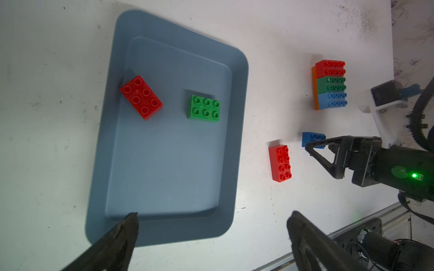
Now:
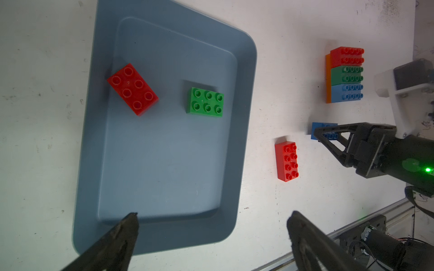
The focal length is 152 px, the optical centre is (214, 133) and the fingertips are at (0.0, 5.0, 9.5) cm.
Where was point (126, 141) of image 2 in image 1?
[133, 143]
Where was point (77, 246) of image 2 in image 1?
[89, 237]
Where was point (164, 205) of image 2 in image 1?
[166, 203]
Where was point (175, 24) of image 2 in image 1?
[178, 42]
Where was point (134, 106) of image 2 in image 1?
[141, 111]
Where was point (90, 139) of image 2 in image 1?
[102, 141]
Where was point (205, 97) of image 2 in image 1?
[204, 103]
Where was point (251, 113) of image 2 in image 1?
[245, 119]
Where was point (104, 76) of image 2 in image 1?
[117, 86]
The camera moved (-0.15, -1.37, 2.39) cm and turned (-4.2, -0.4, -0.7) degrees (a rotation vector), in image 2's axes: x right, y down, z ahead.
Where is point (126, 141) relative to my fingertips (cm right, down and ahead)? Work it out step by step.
Same point in image 1: (133, 143)
Lens distortion: small
With the camera's turn undone = (133, 143) rotated by (4.2, 0.4, 0.7) degrees = (134, 131)
Disparity in y = 131 - 141 = -10 px
Pixels from centre = 131 - 133 = -2 px
Depth = (focal length · move down - pixels from centre · move ahead) / disparity = (152 · (-1.37) - (-2) · 2.39) / (-10) = (-208.24 - (-4.78)) / (-10) = -203.46 / (-10) = 20.3 cm
Right of the camera = (x - centre x) · depth / focal length = (126 - 214) · 20.3 / 152 = -11.8 cm
Down from the camera = (y - centre y) · depth / focal length = (141 - 133) · 20.3 / 152 = 1.1 cm
Offset = (right, down, depth) - fingertips = (-11.8, 1.1, 20.3) - (0.0, 5.0, 9.5) = (-11.8, -3.9, 10.8) cm
Would the fingertips close on that exact spot? no
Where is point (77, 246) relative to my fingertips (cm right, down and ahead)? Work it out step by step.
Same point in image 1: (89, 237)
Lens distortion: small
With the camera's turn undone = (89, 237) rotated by (4.2, 0.4, 0.7) degrees = (95, 219)
Disparity in y = 219 - 246 = -27 px
Pixels from centre = 219 - 133 = 86 px
Depth = (focal length · move down - pixels from centre · move ahead) / disparity = (152 · (-1.37) - 86 · 2.39) / (-27) = (-208.24 - 205.54) / (-27) = -413.78 / (-27) = 15.3 cm
Right of the camera ≈ -13.8 cm
Down from the camera ≈ 10.7 cm
Offset = (right, down, depth) - fingertips = (-13.8, 10.7, 15.3) - (0.0, 5.0, 9.5) = (-13.8, 5.7, 5.8) cm
Would the fingertips close on that exact spot? no
